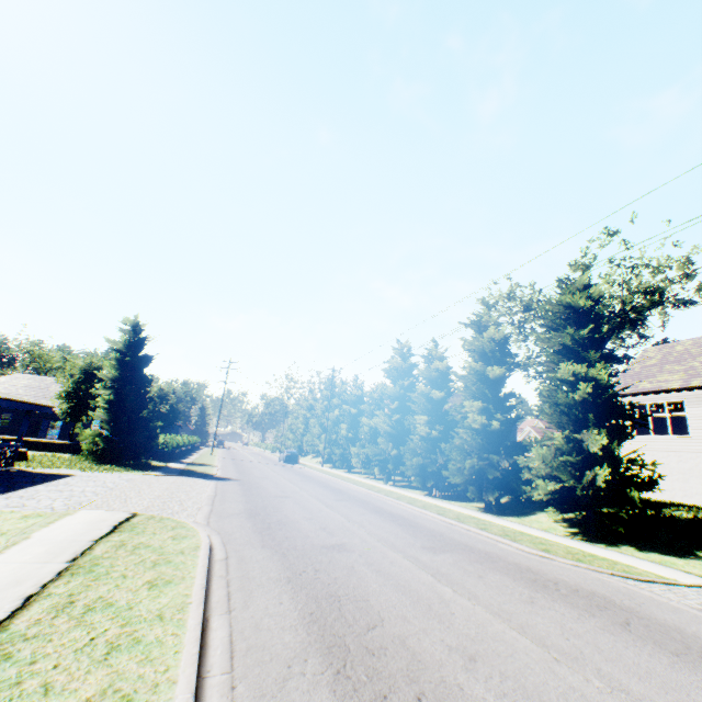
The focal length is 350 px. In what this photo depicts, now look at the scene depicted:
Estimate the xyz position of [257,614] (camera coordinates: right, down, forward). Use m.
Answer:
(-1.32, 3.70, 4.92)

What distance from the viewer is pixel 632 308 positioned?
108 ft

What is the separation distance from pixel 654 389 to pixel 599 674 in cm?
2202

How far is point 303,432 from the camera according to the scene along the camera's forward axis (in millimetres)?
59125

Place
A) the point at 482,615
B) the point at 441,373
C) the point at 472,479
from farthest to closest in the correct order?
the point at 441,373
the point at 472,479
the point at 482,615

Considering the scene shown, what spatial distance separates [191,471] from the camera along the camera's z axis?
21.8 m

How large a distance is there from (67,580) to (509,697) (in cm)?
596

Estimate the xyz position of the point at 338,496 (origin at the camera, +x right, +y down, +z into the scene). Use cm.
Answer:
(-65, 745, 1798)

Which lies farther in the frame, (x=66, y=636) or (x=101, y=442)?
(x=101, y=442)

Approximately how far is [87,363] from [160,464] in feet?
35.9

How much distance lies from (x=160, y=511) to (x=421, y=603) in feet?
26.7

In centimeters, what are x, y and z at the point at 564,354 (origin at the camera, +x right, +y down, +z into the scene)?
(921, 17, 1516)

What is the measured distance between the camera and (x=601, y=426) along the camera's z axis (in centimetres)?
1423

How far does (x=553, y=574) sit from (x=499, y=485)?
11.0m

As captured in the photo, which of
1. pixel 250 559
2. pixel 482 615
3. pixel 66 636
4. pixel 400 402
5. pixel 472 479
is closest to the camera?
pixel 66 636

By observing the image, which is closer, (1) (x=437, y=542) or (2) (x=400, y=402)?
(1) (x=437, y=542)

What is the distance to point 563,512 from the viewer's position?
517 inches

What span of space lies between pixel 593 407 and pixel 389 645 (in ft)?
44.0

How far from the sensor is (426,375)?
82.0 feet

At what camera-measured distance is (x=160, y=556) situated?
6.46 metres

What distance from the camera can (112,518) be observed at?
8.80m

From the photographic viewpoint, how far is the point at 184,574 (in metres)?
5.77

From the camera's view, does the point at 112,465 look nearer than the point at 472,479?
No
